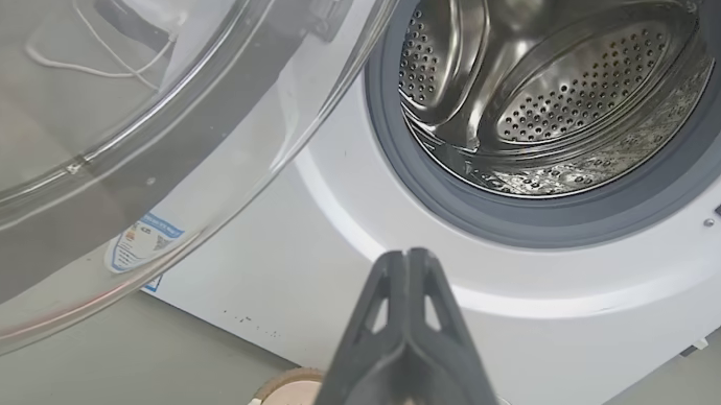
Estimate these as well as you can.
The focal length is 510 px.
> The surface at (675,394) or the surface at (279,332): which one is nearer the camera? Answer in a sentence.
I'd say the surface at (279,332).
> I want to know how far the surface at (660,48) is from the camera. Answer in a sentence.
Its depth is about 743 mm.
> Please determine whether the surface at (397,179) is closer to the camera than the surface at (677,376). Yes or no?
Yes
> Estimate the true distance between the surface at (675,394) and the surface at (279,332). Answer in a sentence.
I get 1004 mm.
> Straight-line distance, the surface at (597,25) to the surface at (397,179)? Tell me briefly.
Just about 466 mm.
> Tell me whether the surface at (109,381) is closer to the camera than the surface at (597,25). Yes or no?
Yes
